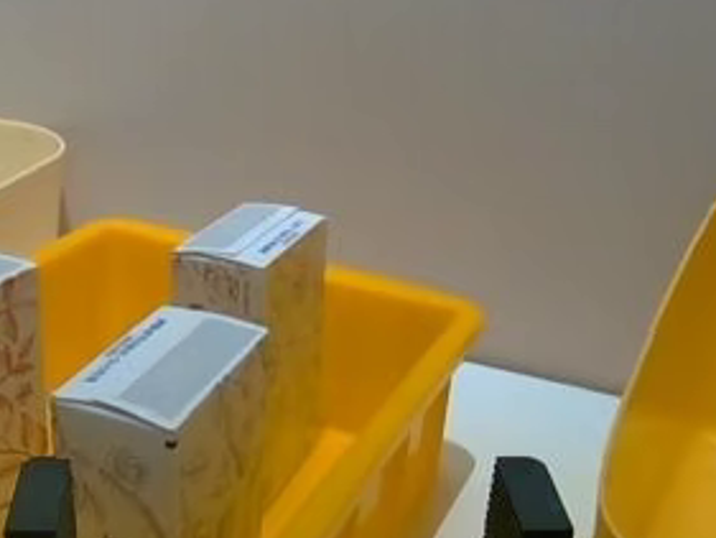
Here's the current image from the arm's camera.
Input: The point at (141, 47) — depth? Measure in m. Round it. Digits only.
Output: 0.51
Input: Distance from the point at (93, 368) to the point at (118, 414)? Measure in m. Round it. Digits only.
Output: 0.02
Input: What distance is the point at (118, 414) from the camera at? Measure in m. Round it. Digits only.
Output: 0.23
